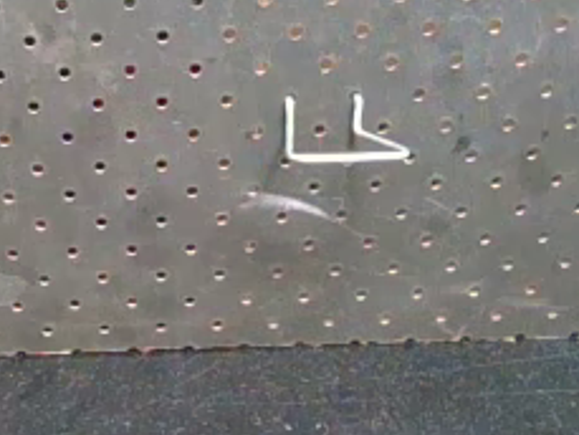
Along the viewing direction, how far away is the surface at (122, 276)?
35.6 cm
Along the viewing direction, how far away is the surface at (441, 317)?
40.2 cm
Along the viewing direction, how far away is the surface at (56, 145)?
32.6 cm
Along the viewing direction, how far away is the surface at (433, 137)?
36.4 cm
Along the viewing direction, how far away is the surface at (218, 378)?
36.1 cm
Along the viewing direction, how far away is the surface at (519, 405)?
36.9 cm
